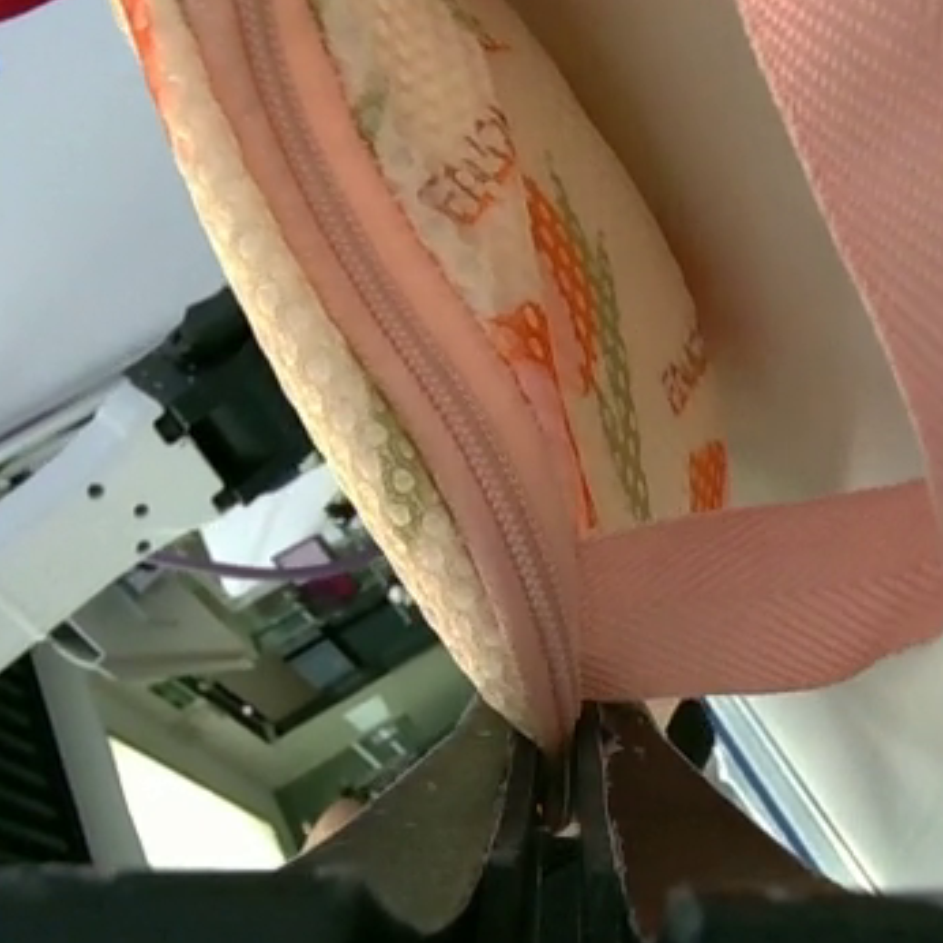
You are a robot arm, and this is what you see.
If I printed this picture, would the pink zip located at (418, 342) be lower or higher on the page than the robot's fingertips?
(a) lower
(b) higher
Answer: (b)
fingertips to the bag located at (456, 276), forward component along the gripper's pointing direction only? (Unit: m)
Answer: 0.011 metres
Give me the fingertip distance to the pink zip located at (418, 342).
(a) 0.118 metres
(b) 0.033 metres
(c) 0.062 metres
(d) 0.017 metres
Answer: (c)
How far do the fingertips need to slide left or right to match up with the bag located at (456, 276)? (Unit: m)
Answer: Left: 0.010 metres
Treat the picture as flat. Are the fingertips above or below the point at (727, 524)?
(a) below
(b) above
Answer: (a)
